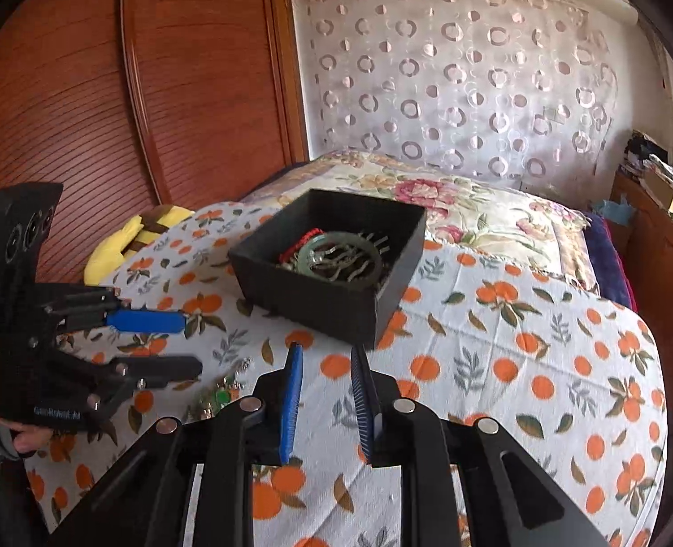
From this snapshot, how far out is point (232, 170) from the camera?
102.3 centimetres

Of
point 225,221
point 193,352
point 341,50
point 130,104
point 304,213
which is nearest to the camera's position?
point 193,352

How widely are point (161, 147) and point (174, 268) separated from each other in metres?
0.69

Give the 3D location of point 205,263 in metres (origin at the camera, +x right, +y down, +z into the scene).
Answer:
(-0.151, -0.012, 0.295)

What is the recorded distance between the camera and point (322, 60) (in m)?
1.68

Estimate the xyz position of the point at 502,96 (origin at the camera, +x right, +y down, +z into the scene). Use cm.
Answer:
(109.6, -116.7, 128.5)

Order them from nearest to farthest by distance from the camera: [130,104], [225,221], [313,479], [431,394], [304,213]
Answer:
[313,479] < [431,394] < [304,213] < [225,221] < [130,104]

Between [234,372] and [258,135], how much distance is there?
116.5 centimetres

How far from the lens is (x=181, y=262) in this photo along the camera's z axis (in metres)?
0.30

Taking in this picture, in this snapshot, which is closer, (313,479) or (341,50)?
(313,479)

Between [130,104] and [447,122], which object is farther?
[447,122]

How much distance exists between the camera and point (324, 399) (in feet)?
0.54

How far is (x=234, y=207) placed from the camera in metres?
0.41

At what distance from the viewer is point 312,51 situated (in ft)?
5.43

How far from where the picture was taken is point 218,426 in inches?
2.50

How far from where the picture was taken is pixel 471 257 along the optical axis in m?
0.26

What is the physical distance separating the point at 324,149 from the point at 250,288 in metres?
2.25

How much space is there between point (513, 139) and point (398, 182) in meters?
1.11

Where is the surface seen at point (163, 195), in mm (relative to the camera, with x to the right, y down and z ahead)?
(-576, -270, 771)

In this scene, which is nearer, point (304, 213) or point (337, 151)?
point (304, 213)

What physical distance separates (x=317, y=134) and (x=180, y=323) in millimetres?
2308

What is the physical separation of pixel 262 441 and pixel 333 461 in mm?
91

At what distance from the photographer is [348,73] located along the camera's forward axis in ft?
5.55
